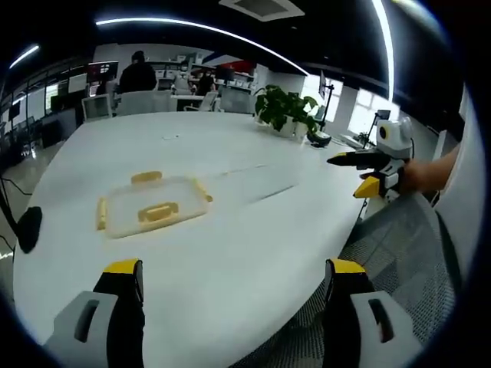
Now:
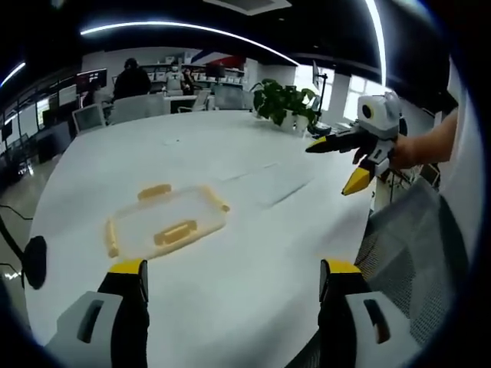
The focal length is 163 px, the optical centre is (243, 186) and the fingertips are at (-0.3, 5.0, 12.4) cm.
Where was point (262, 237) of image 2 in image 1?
[241, 227]
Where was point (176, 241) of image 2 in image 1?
[158, 221]
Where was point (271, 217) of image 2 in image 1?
[253, 211]
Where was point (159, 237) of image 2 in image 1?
[142, 213]
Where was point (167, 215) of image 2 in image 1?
[154, 199]
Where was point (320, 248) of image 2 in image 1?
[301, 245]
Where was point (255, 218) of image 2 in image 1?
[237, 210]
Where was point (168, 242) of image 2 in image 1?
[150, 220]
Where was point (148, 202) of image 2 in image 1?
[139, 186]
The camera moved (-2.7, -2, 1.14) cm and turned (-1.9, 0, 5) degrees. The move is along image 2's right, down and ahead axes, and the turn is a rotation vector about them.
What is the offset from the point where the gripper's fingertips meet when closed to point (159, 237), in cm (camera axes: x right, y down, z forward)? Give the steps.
In image 1: (142, 213)
Lens distortion: significant, but it mostly cancels in the depth
Corrected for the turn = (142, 213) rotated by (1.9, 0, -5) degrees = (145, 216)
Parallax in y = 216 - 237 = -21 px
Pixels from centre = 216 - 186 = 30 px
Depth = (focal length · move down - pixels from centre · move ahead) / parallax = (163 · (-2) - 30 · 1.14) / (-21) = (-326 - 34.2) / (-21) = -360.2 / (-21) = 17.2 cm
Right of the camera ≈ -10.2 cm
Down from the camera ≈ 6.2 cm
From the fingertips = (right, down, depth) - fingertips = (-10.2, 6.2, 17.2) - (-0.3, 5.0, 12.4) = (-9.9, 1.2, 4.8) cm
Is that point where the fingertips would close? no
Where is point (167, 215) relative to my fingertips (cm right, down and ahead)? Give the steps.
In image 1: (154, 199)
Lens distortion: significant, but it mostly cancels in the depth
Corrected for the turn = (154, 199) rotated by (1.9, 0, -5) degrees = (155, 201)
Parallax in y = 201 - 215 = -14 px
Pixels from centre = 201 - 186 = 15 px
Depth = (focal length · move down - pixels from centre · move ahead) / parallax = (163 · (-2) - 15 · 1.14) / (-14) = (-326 - 17.1) / (-14) = -343.1 / (-14) = 24.5 cm
Right of the camera ≈ -12.4 cm
Down from the camera ≈ 4.8 cm
From the fingertips = (right, down, depth) - fingertips = (-12.4, 4.8, 24.5) - (-0.3, 5.0, 12.4) = (-12.1, -0.2, 12.1) cm
Is that point where the fingertips would close? no
